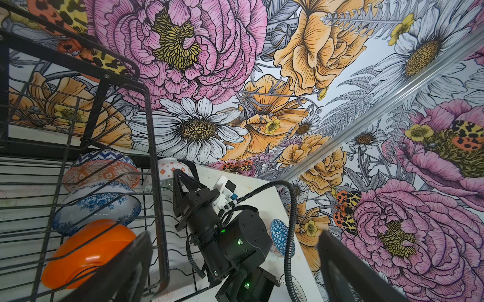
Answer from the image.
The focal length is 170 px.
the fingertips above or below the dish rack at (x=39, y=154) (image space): below
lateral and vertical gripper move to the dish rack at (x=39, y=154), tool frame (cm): 35.7 left; 6.3 down
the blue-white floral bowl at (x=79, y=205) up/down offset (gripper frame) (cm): 10.9 down
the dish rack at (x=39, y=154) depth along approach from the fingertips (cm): 20.5
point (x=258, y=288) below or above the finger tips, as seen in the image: below
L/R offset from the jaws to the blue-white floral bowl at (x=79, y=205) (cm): 24.5 left
